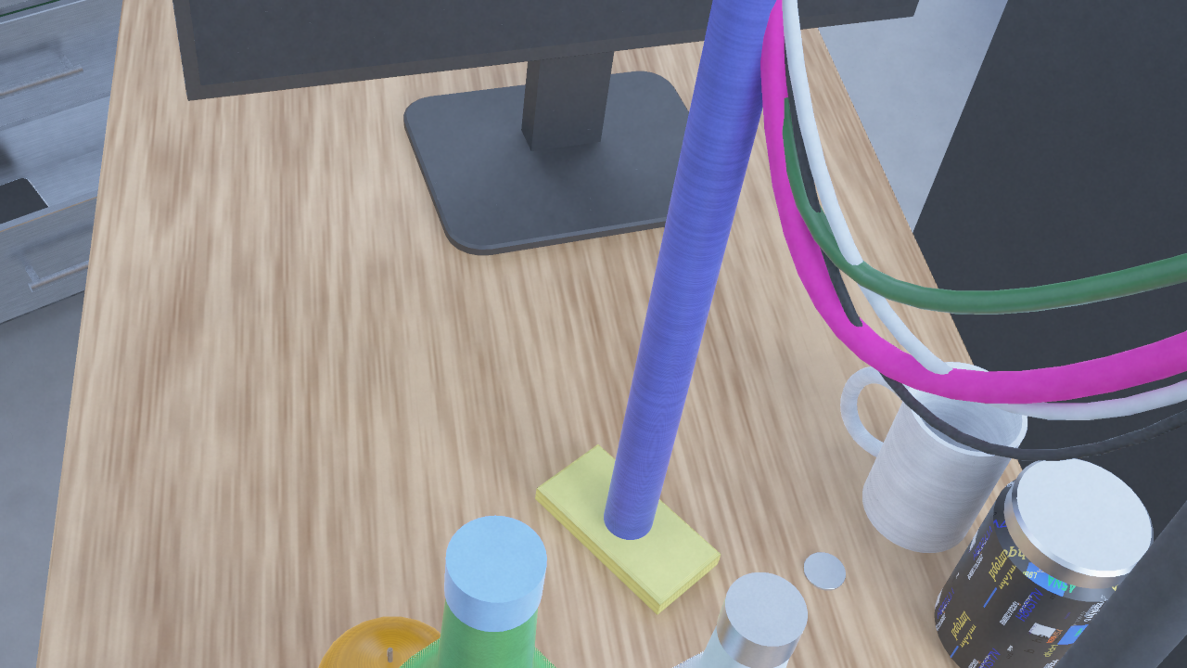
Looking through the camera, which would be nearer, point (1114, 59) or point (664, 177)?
point (664, 177)

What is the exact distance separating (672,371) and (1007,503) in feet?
0.61

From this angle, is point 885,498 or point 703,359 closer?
point 885,498

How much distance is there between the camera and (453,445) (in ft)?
2.56

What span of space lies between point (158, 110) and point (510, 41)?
0.28m

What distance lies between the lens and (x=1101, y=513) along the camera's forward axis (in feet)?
2.11

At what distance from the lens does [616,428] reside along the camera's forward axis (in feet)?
2.63

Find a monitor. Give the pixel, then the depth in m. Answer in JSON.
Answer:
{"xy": [493, 136], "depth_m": 0.961}

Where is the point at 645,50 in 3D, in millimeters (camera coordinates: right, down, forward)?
(44, -236, 1073)

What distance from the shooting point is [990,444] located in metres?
0.50

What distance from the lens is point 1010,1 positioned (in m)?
1.50

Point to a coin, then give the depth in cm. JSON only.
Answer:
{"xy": [824, 571], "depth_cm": 74.8}

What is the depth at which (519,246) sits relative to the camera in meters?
0.89

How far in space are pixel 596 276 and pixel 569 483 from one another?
188mm

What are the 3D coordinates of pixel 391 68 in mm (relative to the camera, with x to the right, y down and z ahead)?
(-132, -174, 845)

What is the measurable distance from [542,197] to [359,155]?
0.14m

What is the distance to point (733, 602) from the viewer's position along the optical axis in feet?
1.51

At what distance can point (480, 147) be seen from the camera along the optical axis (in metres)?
0.95
